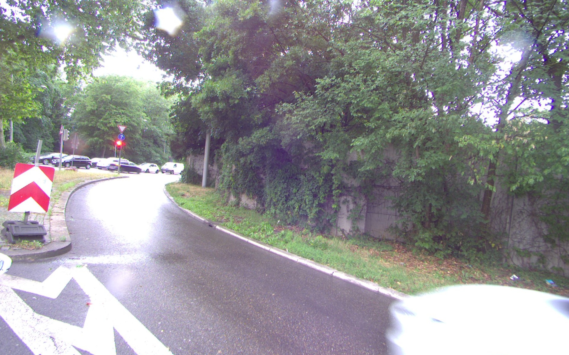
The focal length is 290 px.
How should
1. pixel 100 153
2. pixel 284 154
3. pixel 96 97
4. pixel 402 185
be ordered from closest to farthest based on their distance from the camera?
1. pixel 402 185
2. pixel 284 154
3. pixel 96 97
4. pixel 100 153

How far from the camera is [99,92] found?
5265 centimetres

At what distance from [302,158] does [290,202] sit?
175 centimetres

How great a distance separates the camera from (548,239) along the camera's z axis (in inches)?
280

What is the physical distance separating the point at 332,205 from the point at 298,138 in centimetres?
197

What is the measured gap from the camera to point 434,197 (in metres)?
6.91

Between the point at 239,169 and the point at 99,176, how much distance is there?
15633 millimetres

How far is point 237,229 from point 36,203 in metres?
5.22

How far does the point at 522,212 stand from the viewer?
727 cm

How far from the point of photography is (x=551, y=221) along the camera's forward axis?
7.05m

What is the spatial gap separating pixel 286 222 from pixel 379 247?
10.8ft

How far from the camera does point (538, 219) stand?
284 inches

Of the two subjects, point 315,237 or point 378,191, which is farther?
point 378,191

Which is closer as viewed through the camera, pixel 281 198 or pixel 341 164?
pixel 341 164

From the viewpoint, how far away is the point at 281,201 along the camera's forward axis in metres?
10.1

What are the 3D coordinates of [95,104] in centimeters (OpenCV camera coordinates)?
(-3342, -1374, 5133)

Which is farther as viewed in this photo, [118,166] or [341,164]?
[118,166]

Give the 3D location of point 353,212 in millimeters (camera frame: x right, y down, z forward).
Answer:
(2142, 821, 9270)

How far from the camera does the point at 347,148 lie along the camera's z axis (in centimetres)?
778

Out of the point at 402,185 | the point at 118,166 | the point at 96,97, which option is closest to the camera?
the point at 402,185

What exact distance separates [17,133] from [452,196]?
58.1 metres

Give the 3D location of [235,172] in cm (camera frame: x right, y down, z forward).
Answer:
(-244, -62, 1411)

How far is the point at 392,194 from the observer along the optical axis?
10103 millimetres
